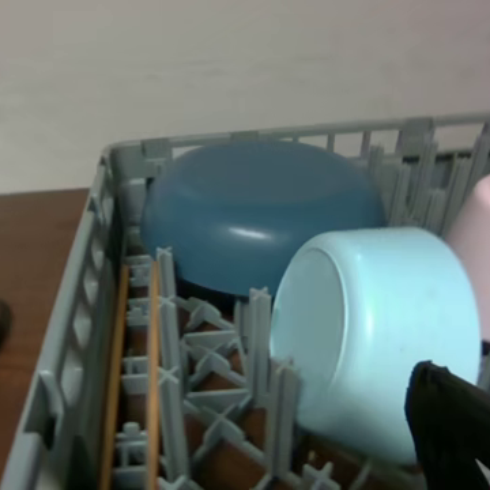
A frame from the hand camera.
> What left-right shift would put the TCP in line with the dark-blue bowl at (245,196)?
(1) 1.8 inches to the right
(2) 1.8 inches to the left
1
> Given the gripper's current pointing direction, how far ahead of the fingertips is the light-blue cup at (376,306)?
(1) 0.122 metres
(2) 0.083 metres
2
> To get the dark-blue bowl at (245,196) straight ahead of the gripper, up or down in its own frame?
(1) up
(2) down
2
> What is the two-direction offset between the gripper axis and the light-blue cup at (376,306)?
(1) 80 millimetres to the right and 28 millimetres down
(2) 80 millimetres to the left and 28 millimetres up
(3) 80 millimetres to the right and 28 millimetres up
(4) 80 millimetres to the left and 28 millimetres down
1
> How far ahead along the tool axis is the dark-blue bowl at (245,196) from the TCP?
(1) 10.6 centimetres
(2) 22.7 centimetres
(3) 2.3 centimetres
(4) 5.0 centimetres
2
